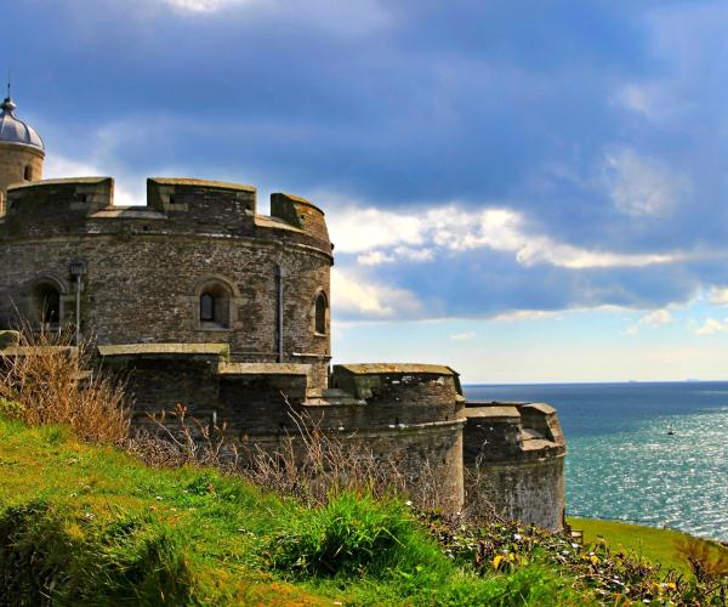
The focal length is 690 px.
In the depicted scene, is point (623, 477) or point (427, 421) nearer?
point (427, 421)

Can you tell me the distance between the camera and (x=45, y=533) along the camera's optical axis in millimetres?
4793

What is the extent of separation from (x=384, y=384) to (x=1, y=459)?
6.88 m

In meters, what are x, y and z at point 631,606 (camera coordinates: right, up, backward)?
(1.39, -1.57, -3.57)

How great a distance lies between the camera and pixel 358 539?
4238 mm

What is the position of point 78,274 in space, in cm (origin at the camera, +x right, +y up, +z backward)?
(-570, 57, -1375)

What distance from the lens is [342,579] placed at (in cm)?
402

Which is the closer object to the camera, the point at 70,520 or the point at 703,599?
the point at 703,599

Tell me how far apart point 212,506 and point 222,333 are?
8917mm

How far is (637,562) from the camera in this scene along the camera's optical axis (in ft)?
14.6

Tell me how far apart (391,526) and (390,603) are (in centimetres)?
85

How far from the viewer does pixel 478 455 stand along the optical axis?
50.9ft

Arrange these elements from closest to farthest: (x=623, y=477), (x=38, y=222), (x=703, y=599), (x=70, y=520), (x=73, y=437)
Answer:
1. (x=703, y=599)
2. (x=70, y=520)
3. (x=73, y=437)
4. (x=38, y=222)
5. (x=623, y=477)

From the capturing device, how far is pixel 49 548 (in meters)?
4.72

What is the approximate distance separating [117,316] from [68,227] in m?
2.06

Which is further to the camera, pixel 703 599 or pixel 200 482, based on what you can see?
pixel 200 482

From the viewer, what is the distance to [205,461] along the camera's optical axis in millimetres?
9023

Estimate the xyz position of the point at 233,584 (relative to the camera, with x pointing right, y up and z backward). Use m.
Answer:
(-0.69, -1.49, -3.66)

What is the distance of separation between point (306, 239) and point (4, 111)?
367 inches

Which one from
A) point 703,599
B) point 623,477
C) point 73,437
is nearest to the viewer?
point 703,599

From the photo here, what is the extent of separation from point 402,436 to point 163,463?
5.29m

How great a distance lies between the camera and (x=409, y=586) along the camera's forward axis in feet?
12.5

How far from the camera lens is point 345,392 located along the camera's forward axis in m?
12.3
